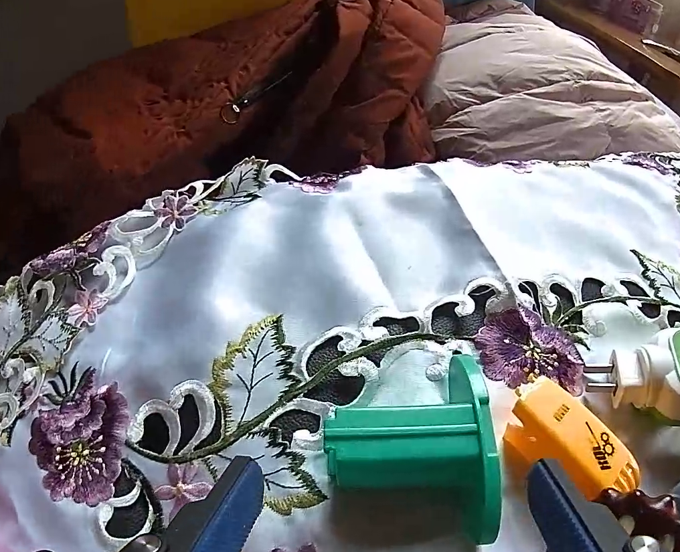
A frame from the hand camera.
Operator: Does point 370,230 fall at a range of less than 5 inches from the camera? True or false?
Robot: False
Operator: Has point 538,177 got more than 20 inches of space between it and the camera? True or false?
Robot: False
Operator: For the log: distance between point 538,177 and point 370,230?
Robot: Approximately 5.8 inches
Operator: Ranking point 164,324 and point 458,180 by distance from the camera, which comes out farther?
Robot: Point 458,180
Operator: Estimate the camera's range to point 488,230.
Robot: Approximately 9.2 inches
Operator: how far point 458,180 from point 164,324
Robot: Approximately 8.0 inches
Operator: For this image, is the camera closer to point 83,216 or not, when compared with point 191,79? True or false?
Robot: True
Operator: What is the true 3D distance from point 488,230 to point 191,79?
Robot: Approximately 16.8 inches
